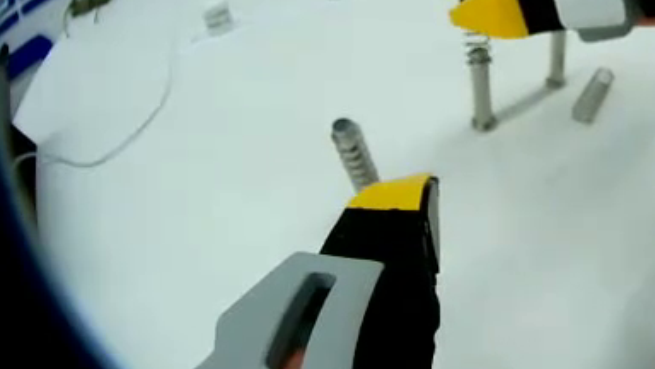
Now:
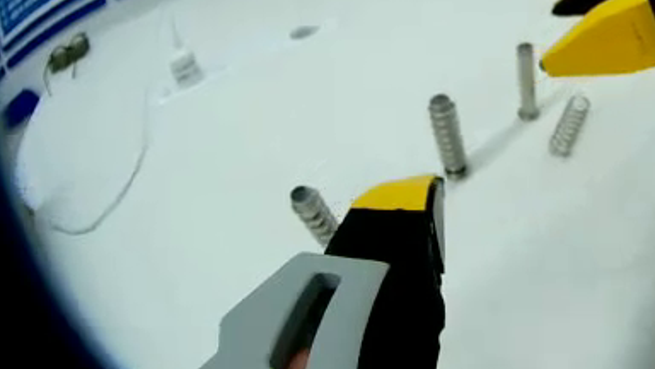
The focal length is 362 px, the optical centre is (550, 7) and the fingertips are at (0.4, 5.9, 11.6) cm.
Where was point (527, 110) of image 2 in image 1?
[555, 78]
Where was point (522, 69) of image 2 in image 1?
[555, 40]
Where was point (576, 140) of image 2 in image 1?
[599, 109]
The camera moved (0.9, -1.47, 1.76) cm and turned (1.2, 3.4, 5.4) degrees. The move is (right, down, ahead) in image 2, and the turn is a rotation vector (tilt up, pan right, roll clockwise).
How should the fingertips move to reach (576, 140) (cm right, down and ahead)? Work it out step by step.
Same point in image 1: (599, 109)
Lens distortion: too large to triangulate
Depth ~ 23.1 cm
Right of the camera ~ 1.7 cm
Down from the camera ~ 8.9 cm
Offset = (right, down, depth) - fingertips = (1.7, 8.9, 23.1) - (0.4, 5.9, 11.6) = (1.3, 3.0, 11.5) cm
Between the fingers? no
